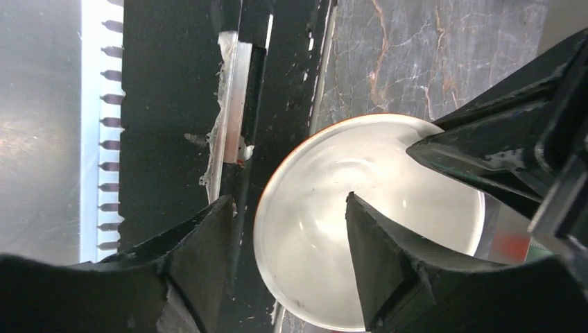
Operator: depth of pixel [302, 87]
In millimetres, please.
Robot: 193 mm
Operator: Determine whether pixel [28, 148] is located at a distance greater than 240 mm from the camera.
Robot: No
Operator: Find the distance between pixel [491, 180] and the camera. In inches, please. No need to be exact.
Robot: 5 in
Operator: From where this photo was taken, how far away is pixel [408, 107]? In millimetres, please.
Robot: 251 mm
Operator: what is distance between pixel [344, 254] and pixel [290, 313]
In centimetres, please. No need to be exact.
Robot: 10 cm
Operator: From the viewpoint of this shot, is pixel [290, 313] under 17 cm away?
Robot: No
